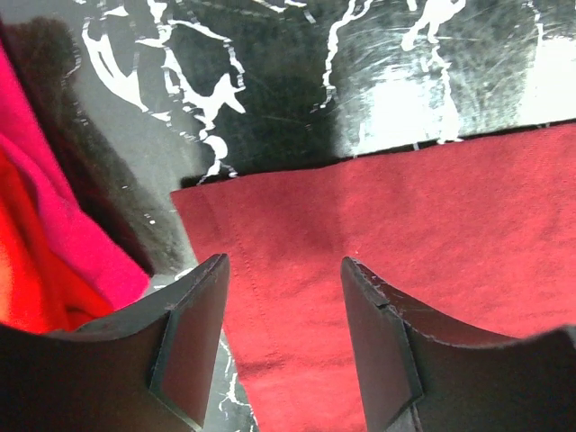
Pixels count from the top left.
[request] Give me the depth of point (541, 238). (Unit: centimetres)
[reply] 15.8 centimetres
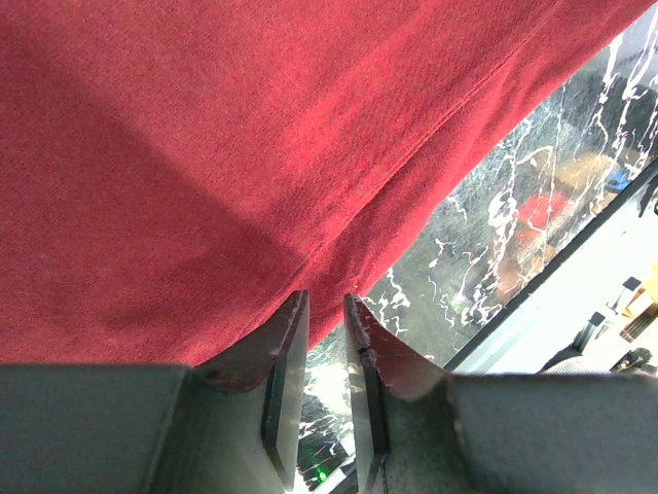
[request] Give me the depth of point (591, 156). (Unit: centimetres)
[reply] 31.0 centimetres
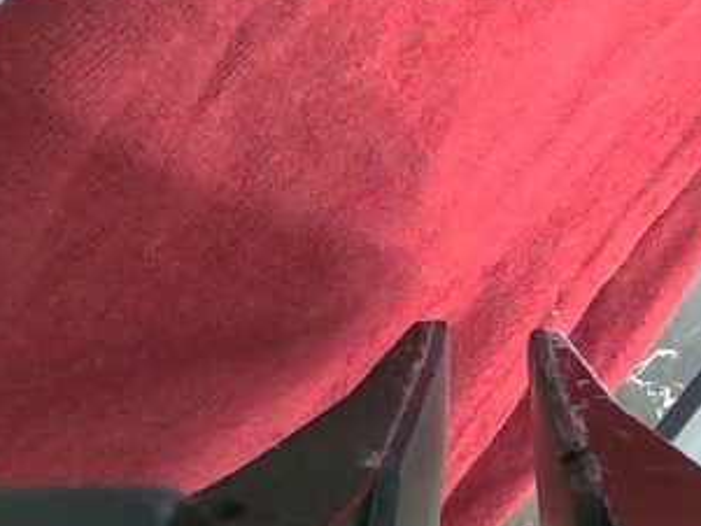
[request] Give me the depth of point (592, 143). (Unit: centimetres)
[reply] 16.8 centimetres
